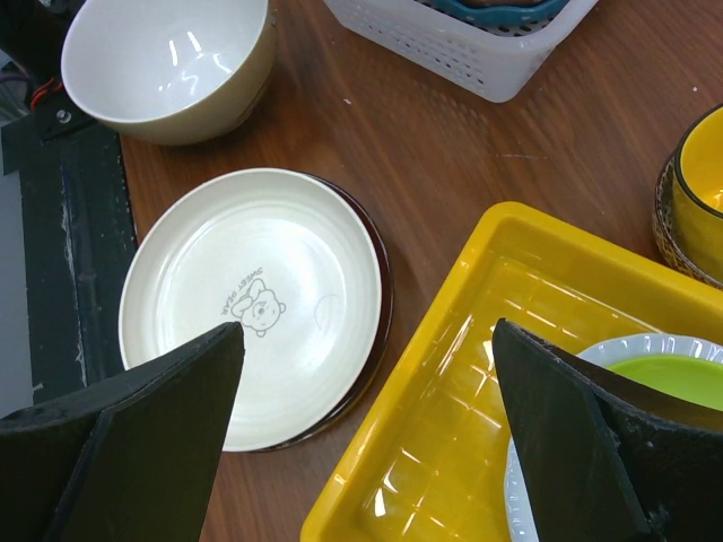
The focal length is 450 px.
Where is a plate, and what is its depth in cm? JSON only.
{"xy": [262, 248], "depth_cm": 33.6}
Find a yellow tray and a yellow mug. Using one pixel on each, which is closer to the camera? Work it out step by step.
Yellow tray: pixel (418, 474), depth ≈ 29.8 cm
Yellow mug: pixel (698, 155), depth ≈ 25.3 cm
Depths: 25.3 < 29.8
Answer: yellow mug
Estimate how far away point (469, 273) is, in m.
0.272
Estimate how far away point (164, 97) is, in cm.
40.8
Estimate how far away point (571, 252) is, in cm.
27.4
